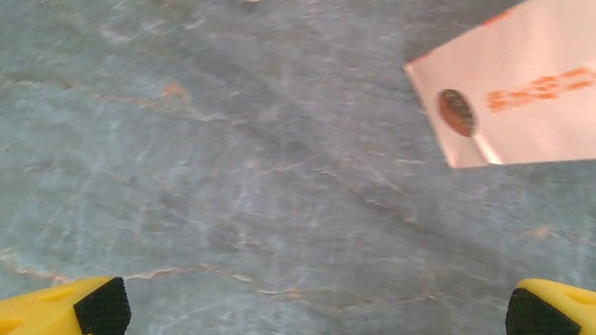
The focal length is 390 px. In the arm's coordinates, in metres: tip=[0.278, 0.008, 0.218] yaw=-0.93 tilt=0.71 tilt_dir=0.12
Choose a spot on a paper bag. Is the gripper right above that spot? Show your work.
Paper bag: at (534, 86)
Spot straight below the gripper: (210, 240)
Offset right in the image ~ 0.195 m
Offset up in the image ~ 0.101 m
Image right, in the arm's axes = (cos(yaw), sin(yaw)) = (cos(-0.93), sin(-0.93)) = (0.598, -0.802)
Image up, in the arm's axes = (-sin(yaw), cos(yaw)) = (0.802, 0.598)
Move = offset right * image right + offset up * image up = 0.195 * (0.598, -0.802) + 0.101 * (0.802, 0.598) = (0.198, -0.096) m
New position = tip + move = (0.278, 0.008) + (0.198, -0.096) = (0.476, -0.088) m
Length of the move = sqrt(0.198**2 + (-0.096)**2) = 0.220 m
Lined up (within 0.02 m)? 0.220 >= 0.02, so no
